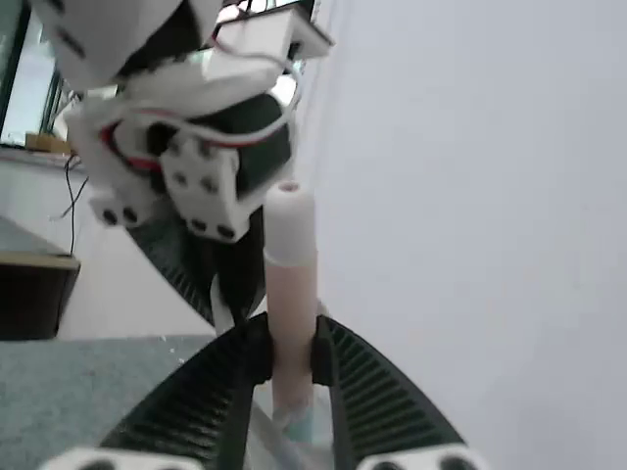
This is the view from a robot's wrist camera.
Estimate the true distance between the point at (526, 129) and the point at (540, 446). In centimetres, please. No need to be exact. 29 cm.
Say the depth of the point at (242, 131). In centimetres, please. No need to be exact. 12 cm.
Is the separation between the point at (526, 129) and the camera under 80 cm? Yes.
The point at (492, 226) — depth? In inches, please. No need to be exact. 17 in.
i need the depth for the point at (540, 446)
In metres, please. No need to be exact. 0.38 m.
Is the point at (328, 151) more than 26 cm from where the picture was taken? Yes.
